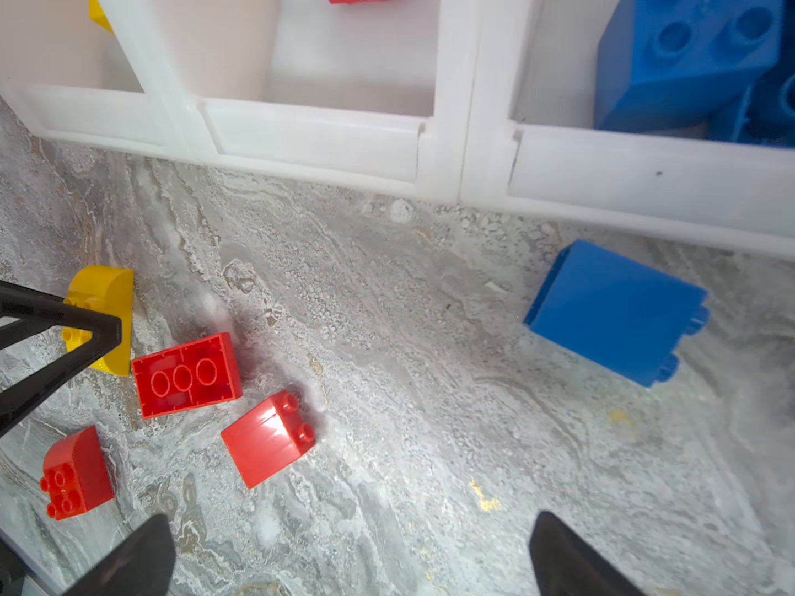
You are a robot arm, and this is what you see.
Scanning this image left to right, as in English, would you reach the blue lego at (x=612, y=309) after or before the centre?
after
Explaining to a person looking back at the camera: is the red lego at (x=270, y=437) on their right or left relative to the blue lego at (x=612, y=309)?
right
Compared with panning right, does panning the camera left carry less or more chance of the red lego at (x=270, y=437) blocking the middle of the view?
more
